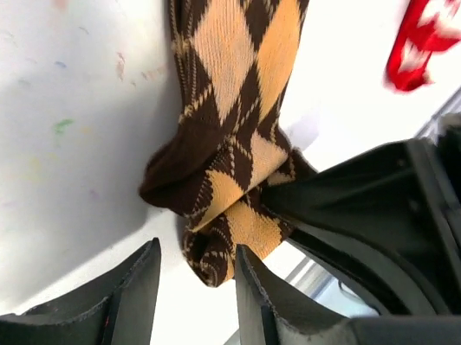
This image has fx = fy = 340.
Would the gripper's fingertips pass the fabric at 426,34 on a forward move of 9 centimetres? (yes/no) no
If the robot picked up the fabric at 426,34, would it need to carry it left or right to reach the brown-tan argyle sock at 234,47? left
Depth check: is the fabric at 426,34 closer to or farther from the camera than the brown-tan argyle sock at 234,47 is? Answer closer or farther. farther
